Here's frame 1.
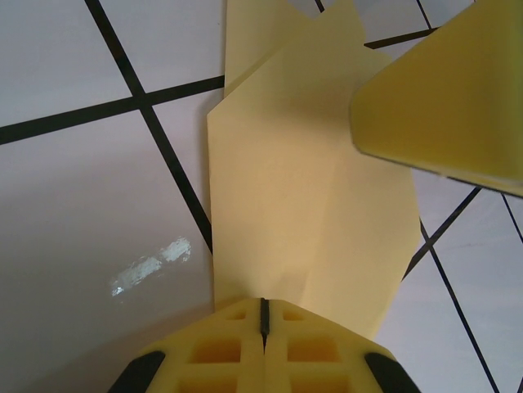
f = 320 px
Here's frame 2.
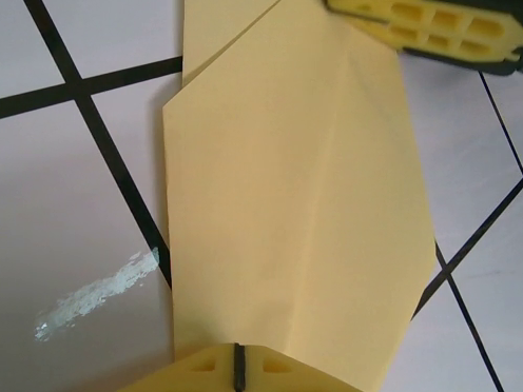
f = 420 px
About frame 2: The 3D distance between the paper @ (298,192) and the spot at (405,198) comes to 52 mm.
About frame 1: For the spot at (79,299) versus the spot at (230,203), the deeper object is the spot at (230,203).
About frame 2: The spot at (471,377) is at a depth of 156 mm.
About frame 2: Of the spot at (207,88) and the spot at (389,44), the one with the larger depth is the spot at (389,44).
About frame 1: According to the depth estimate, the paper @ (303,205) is 118 mm from the camera.
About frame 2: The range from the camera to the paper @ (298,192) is 124 mm.
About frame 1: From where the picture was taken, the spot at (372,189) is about 141 mm away.
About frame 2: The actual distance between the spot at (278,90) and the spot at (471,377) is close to 126 mm.
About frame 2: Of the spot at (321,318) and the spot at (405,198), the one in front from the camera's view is the spot at (321,318).
